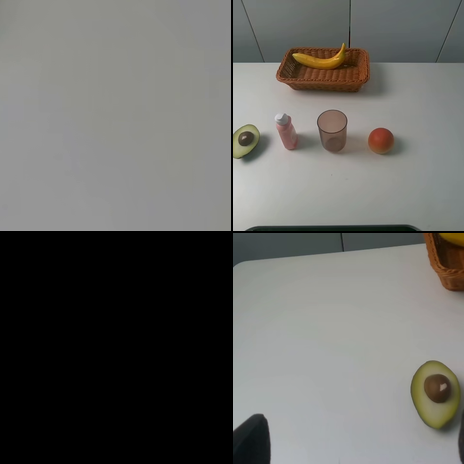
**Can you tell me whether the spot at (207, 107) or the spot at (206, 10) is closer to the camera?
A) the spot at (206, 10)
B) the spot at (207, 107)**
B

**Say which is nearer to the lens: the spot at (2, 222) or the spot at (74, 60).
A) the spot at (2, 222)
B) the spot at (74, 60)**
A

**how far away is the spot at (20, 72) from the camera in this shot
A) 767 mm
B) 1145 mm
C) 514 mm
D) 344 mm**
C

